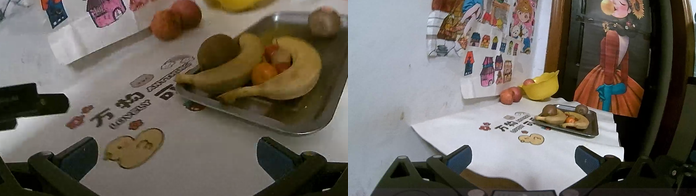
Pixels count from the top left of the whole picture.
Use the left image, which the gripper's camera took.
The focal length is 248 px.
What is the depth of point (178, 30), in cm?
51.9
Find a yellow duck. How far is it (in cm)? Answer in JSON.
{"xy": [135, 148], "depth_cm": 26.5}
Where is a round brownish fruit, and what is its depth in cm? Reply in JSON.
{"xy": [324, 23], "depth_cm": 33.0}
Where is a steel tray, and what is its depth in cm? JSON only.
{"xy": [336, 80], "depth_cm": 24.4}
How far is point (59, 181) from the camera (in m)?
0.065
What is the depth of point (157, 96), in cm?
34.5
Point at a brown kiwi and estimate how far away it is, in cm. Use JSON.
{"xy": [217, 50], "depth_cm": 31.5}
